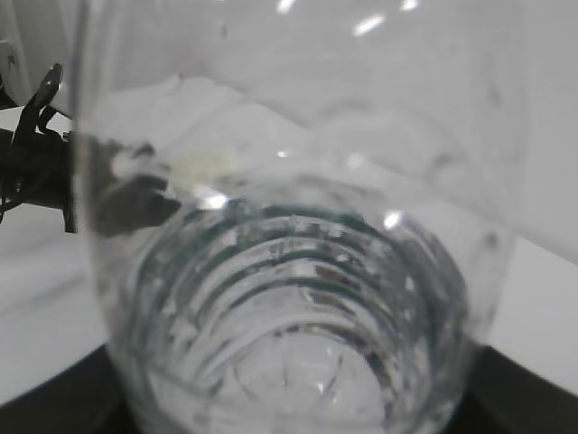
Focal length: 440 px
What depth would a depth sensor at the camera report for the point at column 417, row 41? Measure in cm. No need to be exact.
around 54 cm
What is the depth value of the point at column 36, row 350? Measure in cm. No need to be exact.
around 36 cm
Straight-line distance, the point at column 417, row 41 to the point at column 44, row 278? Measure in cm. No need to be exact.
around 48 cm
